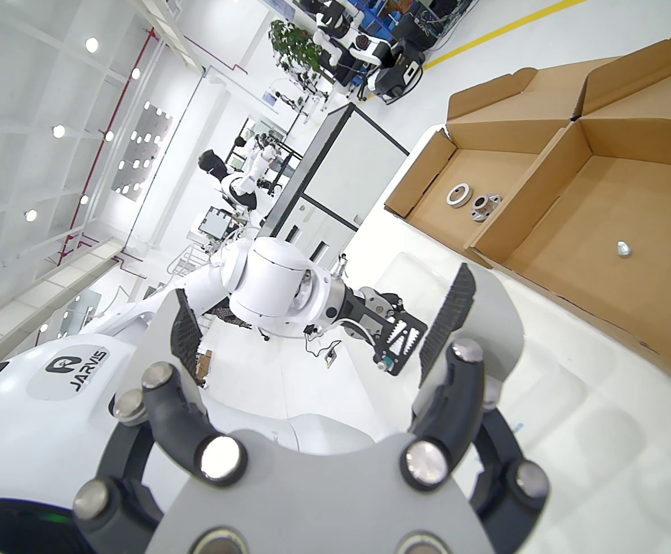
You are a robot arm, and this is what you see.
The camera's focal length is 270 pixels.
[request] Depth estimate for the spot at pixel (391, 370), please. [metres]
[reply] 0.307 m
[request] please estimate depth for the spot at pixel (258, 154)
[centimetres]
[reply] 168.7 cm
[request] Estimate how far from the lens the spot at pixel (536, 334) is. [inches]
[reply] 13.2 in
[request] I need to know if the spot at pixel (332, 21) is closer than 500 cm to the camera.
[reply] yep
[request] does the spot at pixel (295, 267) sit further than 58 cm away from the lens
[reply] nope
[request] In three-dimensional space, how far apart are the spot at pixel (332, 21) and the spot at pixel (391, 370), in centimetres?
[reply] 356.5 cm
